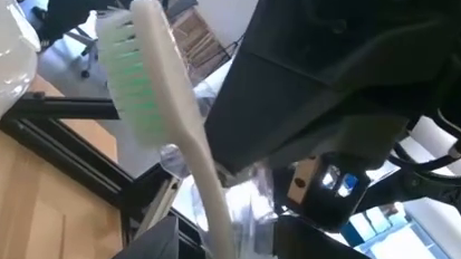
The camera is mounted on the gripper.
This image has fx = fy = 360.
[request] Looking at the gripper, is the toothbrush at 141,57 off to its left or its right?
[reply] left
